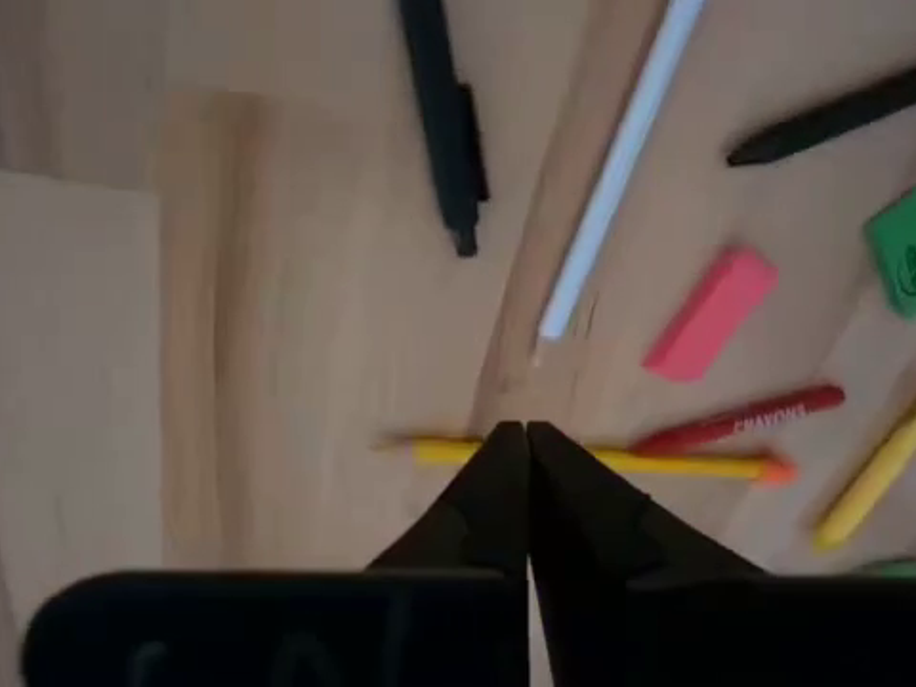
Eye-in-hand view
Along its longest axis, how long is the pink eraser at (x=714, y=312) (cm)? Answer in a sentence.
Along its longest axis, the pink eraser at (x=714, y=312) measures 5.0 centimeters.
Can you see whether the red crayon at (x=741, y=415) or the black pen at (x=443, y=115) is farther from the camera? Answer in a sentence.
Between the black pen at (x=443, y=115) and the red crayon at (x=741, y=415), the one that lies farther from the camera is the red crayon.
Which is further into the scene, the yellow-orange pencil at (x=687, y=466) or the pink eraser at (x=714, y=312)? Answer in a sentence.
Checking the yellow-orange pencil at (x=687, y=466) against the pink eraser at (x=714, y=312), the farther from the camera turns out to be the yellow-orange pencil.
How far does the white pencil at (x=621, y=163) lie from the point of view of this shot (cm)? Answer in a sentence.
The distance from the camera to the white pencil at (x=621, y=163) is 16.7 centimeters.
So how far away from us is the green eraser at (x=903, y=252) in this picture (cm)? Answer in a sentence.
The camera sees the green eraser at (x=903, y=252) at a depth of 21.2 centimeters.
